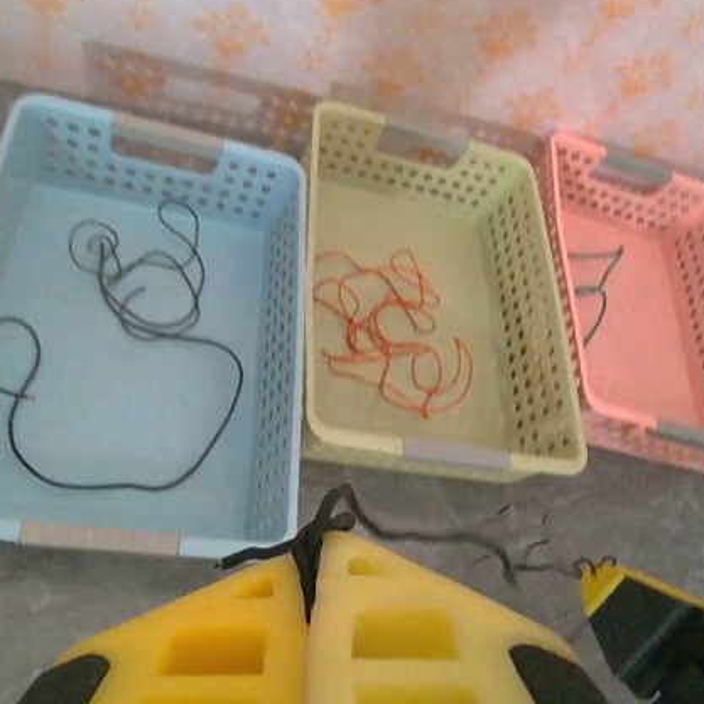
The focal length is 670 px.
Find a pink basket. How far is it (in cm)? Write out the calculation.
Location: (679, 385)
Edges: (639, 159), (696, 468)
Size in the image = sqrt((696 - 639)^2 + (468 - 159)^2) = 314 px
Real size ≈ 30.2 cm
Distance from the camera = focal length * real size / size in the image = 670 * 30.2 / 314 = 64.4 cm
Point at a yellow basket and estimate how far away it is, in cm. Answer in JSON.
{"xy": [395, 186], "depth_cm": 61.8}
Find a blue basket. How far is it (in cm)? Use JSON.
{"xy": [125, 409], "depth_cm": 45.6}
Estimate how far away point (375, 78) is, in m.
0.573
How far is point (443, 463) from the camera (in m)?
0.432
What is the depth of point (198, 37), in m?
0.530
